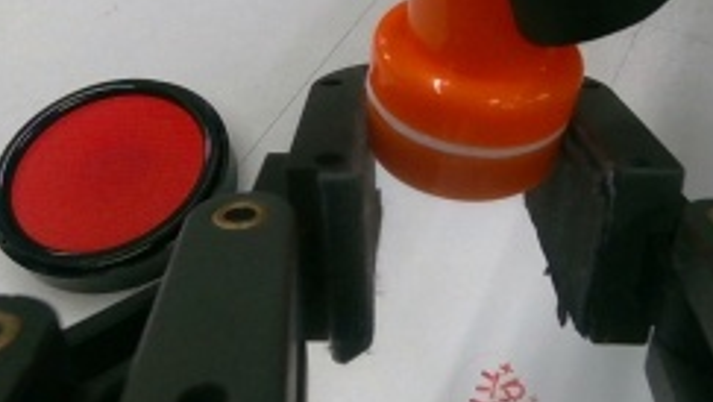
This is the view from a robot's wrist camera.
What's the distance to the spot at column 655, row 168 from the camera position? Roughly 3.0 inches.
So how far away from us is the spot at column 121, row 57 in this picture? Roughly 9.2 inches.
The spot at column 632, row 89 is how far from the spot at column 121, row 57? Roughly 7.0 inches.
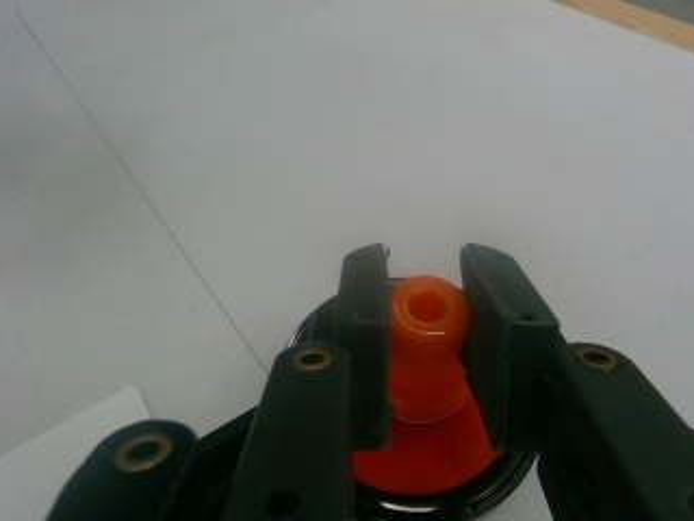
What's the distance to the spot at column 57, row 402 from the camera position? Roughly 5.3 inches.
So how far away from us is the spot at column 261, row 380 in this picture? Roughly 5.4 inches.
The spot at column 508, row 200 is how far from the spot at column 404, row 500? Roughly 4.8 inches.
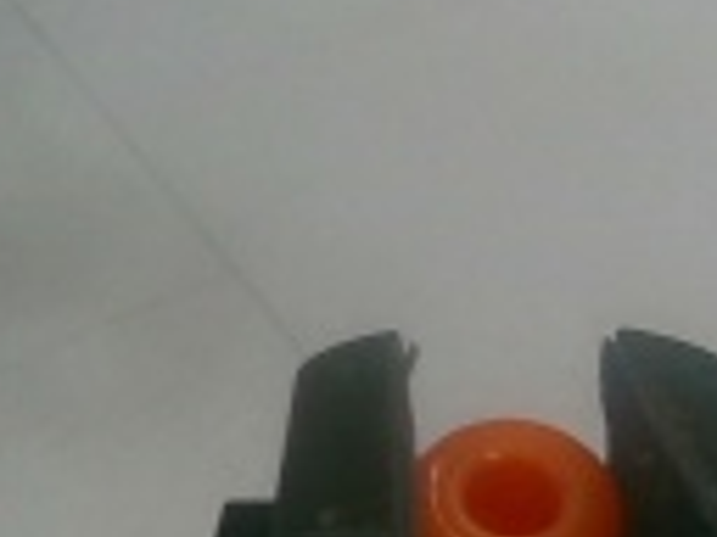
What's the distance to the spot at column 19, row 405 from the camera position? Roughly 10.2 inches.
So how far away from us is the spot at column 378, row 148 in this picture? Roughly 12.7 inches.
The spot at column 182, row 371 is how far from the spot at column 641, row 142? Roughly 5.2 inches.
